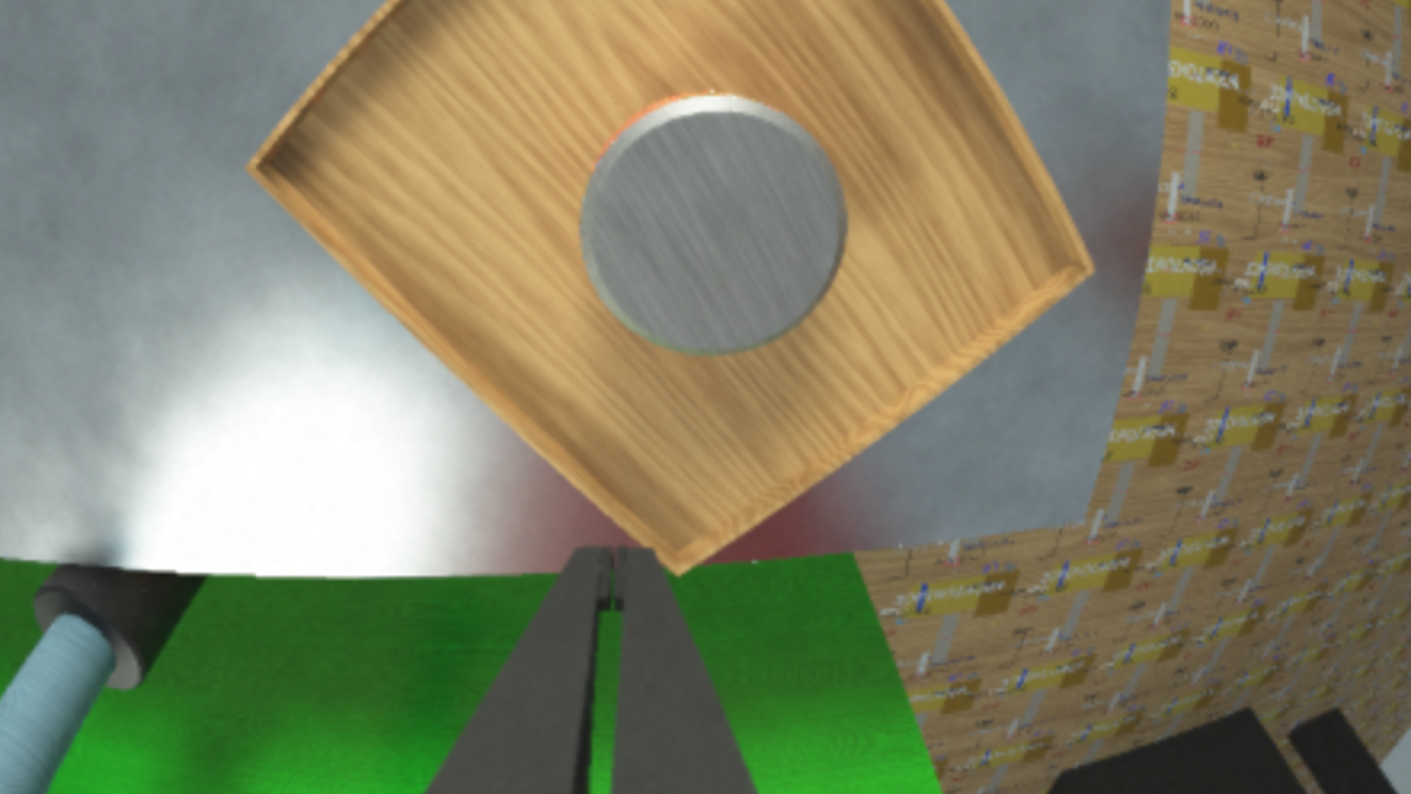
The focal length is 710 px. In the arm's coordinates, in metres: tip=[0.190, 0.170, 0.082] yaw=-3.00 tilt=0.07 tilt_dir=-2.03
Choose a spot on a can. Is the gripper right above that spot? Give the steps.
Can: pixel (711, 225)
Spot straight below the gripper: (619, 338)
Offset right in the picture ≈ 0.031 m
Offset up in the picture ≈ 0.051 m
Picture right, in the arm's axes = (cos(yaw), sin(yaw)) = (cos(-3.00), sin(-3.00)) = (-0.990, -0.141)
Picture up, in the arm's axes = (-sin(yaw), cos(yaw)) = (0.141, -0.990)
Move = offset right · picture right + offset up · picture up = 0.031 · (-0.990, -0.141) + 0.051 · (0.141, -0.990) = (-0.023, -0.055) m
Target = tip + move = (0.190, 0.170) + (-0.023, -0.055) = (0.167, 0.115) m
Distance to move = √((-0.023)² + (-0.055)²) = 0.060 m
Lined up (within 0.02 m)? 0.060 ≥ 0.02, so no
